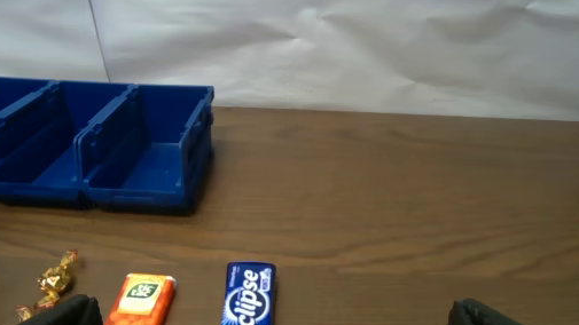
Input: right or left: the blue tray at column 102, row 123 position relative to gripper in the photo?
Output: left
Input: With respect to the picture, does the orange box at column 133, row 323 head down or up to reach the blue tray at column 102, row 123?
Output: up
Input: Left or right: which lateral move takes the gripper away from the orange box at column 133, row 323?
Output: right
